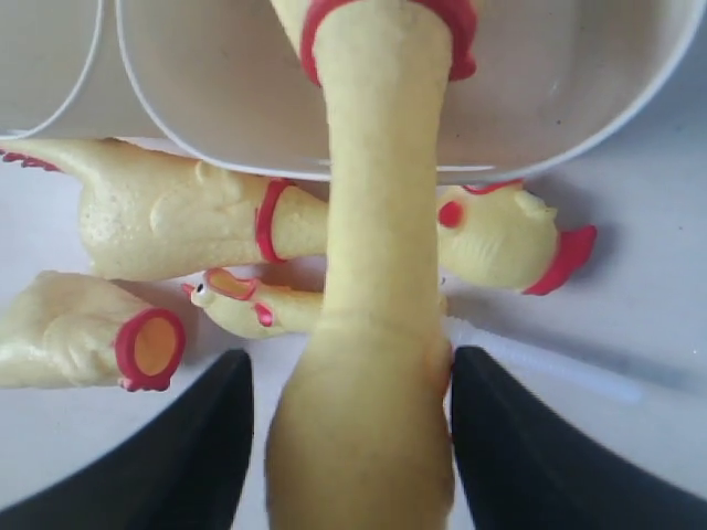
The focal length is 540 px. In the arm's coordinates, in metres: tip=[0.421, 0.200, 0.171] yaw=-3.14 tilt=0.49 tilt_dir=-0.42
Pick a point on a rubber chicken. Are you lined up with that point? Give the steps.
Rubber chicken: pixel (502, 242)
Spot straight below the gripper: (349, 386)
Gap right in the picture ≈ 0.006 m
Gap up in the picture ≈ 0.010 m
Picture right, in the arm's axes = (cos(yaw), sin(yaw)) = (cos(-3.14), sin(-3.14)) = (-1.000, -0.002)
Picture up, in the arm's axes = (-sin(yaw), cos(yaw)) = (0.002, -1.000)
Move = gap right × picture right + gap up × picture up = 0.006 × (-1.000, -0.002) + 0.010 × (0.002, -1.000) = (-0.006, -0.010) m
New position = tip + move = (0.421, 0.200) + (-0.006, -0.010) = (0.415, 0.190) m
Distance to move = √((-0.006)² + (-0.010)²) = 0.012 m
Lined up (within 0.02 m)? 0.012 < 0.02, so yes
